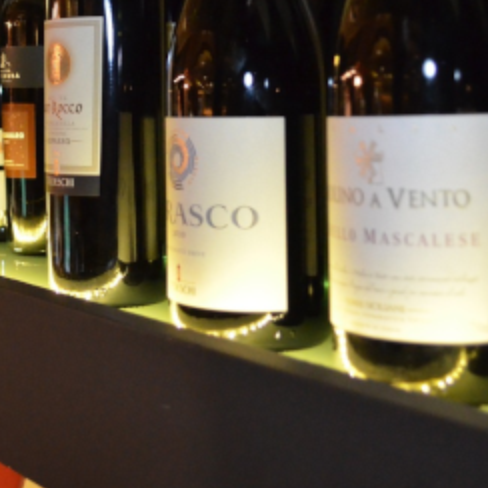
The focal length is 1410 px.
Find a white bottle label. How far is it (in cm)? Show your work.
Position in the image: (421, 229)
Edge pixels: (407, 117), (433, 345)
Apparent size = √((433 − 407)² + (345 − 117)²) = 229 px
Physical size ≈ 9.0 cm
Depth = focal length × physical size ÷ apparent size = 1410 × 9.0 ÷ 229 = 55.4 cm
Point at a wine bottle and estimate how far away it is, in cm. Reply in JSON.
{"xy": [425, 103], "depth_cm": 58.9}
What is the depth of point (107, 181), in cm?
77.7
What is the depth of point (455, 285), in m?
0.547
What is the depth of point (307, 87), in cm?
71.4
